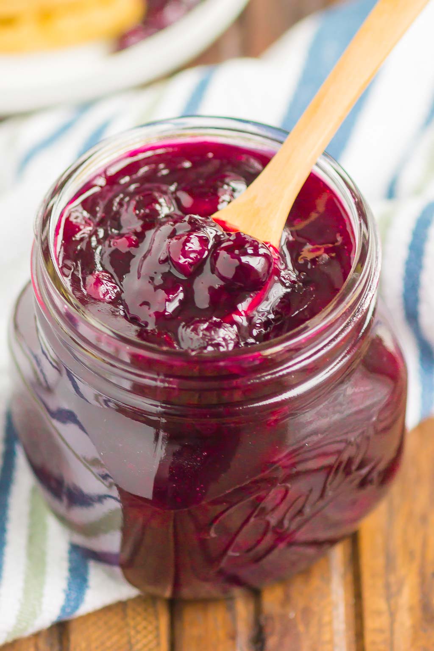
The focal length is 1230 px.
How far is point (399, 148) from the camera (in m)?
0.393
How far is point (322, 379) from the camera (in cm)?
26.3
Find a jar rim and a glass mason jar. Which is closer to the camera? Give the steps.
Jar rim: at (214, 129), depth ~ 29.9 cm
Glass mason jar: at (209, 414), depth ~ 25.5 cm
Compare the depths: 25.5 < 29.9
Closer to the camera: glass mason jar
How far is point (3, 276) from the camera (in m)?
0.370
